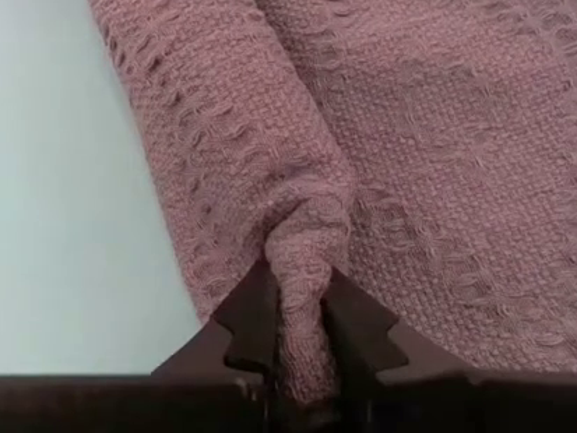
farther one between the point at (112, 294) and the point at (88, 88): The point at (88, 88)
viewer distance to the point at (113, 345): 12 cm
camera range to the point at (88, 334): 12 cm
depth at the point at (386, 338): 7 cm
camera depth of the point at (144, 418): 3 cm
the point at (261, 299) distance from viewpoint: 8 cm
